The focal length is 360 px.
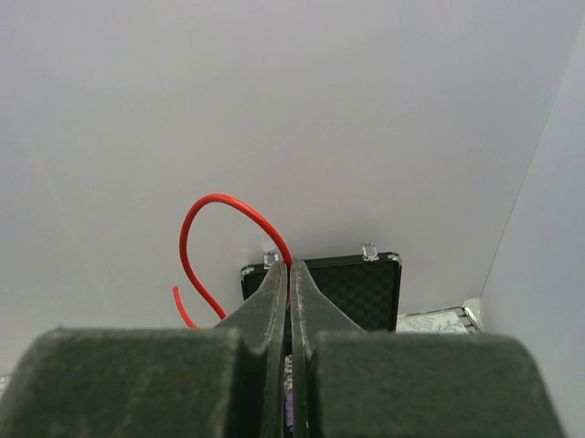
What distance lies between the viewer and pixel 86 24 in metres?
0.432

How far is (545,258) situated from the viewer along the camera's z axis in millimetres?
631

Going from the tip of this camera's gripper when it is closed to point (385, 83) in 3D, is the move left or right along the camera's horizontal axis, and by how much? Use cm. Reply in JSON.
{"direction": "right", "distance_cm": 13.8}

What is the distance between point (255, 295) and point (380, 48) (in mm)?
497

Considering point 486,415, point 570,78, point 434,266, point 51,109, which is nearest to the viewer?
point 486,415

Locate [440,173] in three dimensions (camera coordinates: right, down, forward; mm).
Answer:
(263, -88, 638)

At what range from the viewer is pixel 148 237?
0.617 metres

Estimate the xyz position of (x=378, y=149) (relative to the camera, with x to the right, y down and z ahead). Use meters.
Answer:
(0.141, -0.122, 0.590)

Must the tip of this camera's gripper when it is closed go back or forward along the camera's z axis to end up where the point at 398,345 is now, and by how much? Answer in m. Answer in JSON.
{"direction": "back", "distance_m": 0.116}

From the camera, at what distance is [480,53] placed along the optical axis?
0.524 metres

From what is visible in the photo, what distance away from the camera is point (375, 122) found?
0.562 m

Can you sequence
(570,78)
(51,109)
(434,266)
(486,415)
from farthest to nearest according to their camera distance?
1. (434,266)
2. (570,78)
3. (51,109)
4. (486,415)

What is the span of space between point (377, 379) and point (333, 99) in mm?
541

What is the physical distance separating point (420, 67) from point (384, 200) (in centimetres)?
22.9

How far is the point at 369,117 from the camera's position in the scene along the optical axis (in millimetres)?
556

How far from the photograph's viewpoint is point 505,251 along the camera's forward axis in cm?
74.6

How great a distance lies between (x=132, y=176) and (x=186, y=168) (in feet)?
0.272

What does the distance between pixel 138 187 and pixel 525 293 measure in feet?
2.403

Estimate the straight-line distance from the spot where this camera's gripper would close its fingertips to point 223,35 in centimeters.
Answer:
41.7

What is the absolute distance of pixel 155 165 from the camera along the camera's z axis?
0.546 metres

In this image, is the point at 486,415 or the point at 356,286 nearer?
the point at 486,415

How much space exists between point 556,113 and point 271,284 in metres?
0.672

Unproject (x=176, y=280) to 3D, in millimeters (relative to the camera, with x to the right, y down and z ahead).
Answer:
(-221, 110, 682)

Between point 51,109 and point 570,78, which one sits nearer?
point 51,109

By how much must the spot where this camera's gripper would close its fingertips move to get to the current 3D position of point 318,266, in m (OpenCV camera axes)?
(0.048, 0.061, 0.510)

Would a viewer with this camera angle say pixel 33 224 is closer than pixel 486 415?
No

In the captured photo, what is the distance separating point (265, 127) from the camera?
1.771 ft
